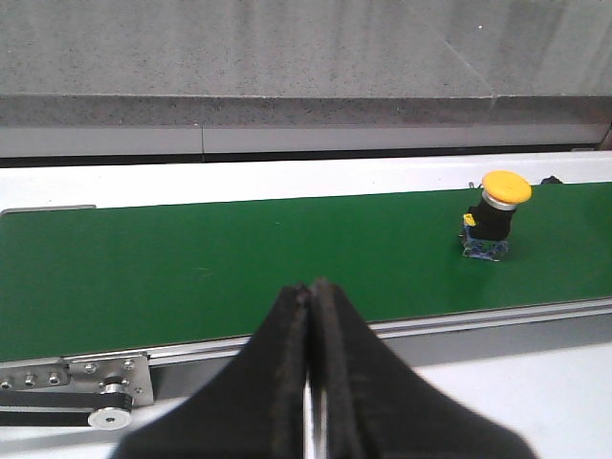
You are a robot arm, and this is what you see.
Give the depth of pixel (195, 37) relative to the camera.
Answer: 66.1 cm
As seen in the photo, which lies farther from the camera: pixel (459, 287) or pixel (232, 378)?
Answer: pixel (459, 287)
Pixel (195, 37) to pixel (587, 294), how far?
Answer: 56.5 cm
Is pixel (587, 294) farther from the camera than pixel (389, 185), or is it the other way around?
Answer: pixel (389, 185)
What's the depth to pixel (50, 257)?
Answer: 37.1 cm
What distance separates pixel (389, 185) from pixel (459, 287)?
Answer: 23.6 cm
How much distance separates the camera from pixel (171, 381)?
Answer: 37.6 cm
